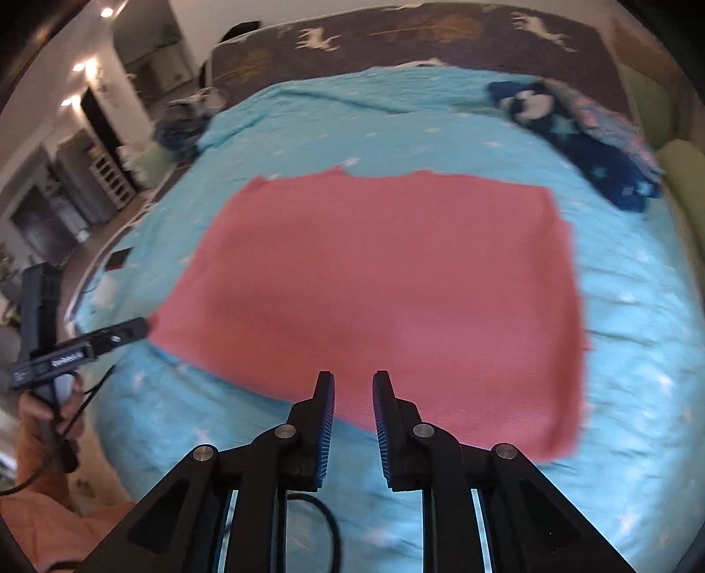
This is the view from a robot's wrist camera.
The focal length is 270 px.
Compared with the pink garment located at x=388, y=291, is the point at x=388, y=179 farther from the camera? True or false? true
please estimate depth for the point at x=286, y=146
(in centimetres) 45.7 cm
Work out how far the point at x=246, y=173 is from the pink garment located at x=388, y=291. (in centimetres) 40.0 cm
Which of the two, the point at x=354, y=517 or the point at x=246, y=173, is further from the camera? the point at x=246, y=173
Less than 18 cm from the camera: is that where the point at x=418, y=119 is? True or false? false
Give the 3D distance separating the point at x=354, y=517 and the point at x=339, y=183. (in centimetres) 32.8 cm
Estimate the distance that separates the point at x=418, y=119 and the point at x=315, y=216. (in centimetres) 33.9 cm
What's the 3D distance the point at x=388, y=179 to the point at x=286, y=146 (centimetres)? 29.8 cm
